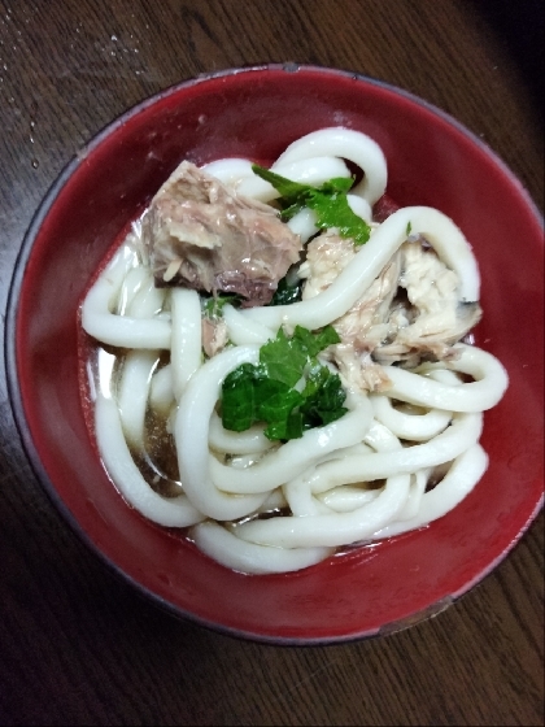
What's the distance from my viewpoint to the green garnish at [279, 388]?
About 247 millimeters
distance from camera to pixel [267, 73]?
About 253 millimeters
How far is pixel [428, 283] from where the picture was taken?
About 272 millimeters
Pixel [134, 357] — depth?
About 268 millimeters
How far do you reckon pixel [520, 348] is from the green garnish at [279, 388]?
About 78 millimeters
